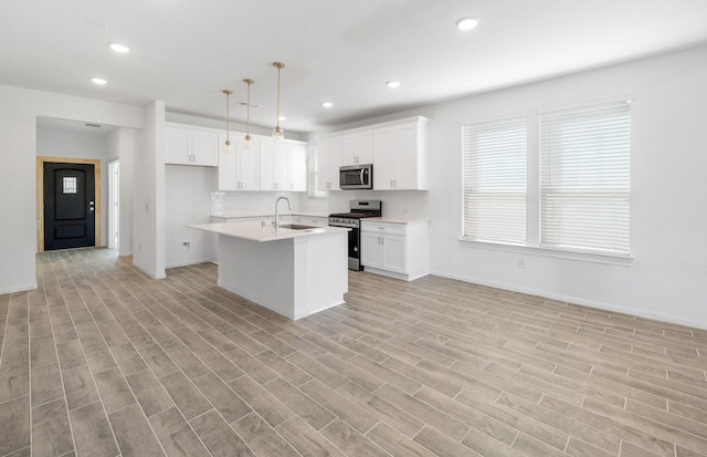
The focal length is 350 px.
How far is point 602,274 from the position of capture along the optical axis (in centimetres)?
396

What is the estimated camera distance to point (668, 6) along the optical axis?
2.61 m

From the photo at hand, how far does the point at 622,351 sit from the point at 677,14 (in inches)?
105

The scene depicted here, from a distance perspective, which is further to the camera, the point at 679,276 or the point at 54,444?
the point at 679,276

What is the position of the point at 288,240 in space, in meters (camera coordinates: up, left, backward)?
(-0.13, 0.67, -3.65)

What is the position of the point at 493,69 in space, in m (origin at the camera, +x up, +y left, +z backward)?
(1.74, -1.53, -3.87)

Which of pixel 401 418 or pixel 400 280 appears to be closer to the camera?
pixel 401 418

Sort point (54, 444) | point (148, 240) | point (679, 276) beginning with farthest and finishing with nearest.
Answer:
point (148, 240)
point (679, 276)
point (54, 444)

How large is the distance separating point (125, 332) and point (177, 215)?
337 cm

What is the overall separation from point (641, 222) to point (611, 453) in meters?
2.84

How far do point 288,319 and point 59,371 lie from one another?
182cm

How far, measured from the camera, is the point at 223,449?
1.77 metres

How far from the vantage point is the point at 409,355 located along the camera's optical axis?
2.80 meters

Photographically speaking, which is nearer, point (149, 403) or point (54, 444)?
point (54, 444)

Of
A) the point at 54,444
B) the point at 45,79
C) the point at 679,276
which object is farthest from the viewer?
the point at 45,79

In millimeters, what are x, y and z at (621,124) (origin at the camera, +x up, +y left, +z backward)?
(1111, -2865, -3783)

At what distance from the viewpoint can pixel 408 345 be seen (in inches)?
118

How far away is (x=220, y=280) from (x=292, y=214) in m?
2.63

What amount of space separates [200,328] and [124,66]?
2.90 metres

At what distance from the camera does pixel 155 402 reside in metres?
2.18

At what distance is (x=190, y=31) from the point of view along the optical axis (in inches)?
119

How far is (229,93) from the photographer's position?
4.80m

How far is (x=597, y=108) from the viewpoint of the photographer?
3.92 m
